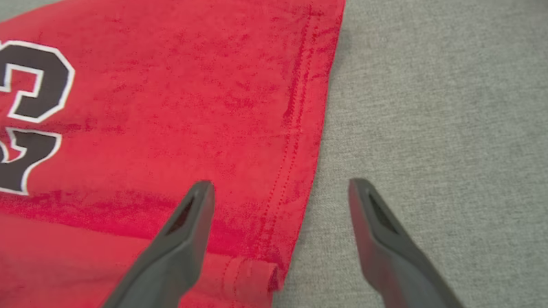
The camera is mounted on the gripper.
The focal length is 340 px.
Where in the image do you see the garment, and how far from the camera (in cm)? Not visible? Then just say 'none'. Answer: [172, 53], 19 cm
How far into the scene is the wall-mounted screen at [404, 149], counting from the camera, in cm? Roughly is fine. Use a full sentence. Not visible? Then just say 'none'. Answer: none
